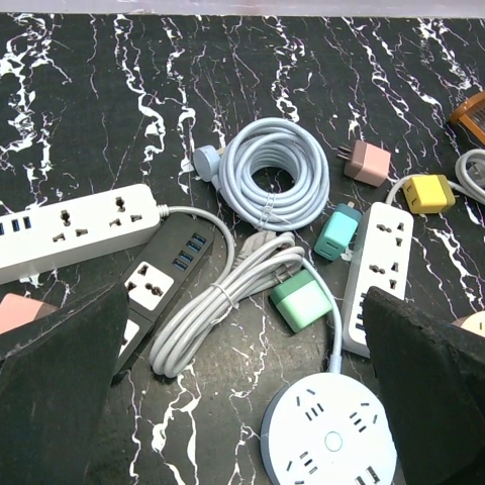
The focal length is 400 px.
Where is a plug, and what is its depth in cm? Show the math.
Location: (337, 232)
Edges: (325, 256), (352, 203)
Apparent size = √((352 - 325)² + (256 - 203)²) = 59 px
Physical size ≈ 6.0 cm
Depth = focal length × physical size / apparent size = 400 × 6.0 / 59 = 40.7 cm
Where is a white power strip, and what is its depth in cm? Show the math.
Location: (29, 243)
Edges: (57, 203), (72, 262)
Apparent size = √((72 - 57)² + (262 - 203)²) = 61 px
Physical size ≈ 5.6 cm
Depth = focal length × physical size / apparent size = 400 × 5.6 / 61 = 36.7 cm
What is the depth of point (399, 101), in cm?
54.5
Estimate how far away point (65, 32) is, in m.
0.491
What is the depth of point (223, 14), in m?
0.560
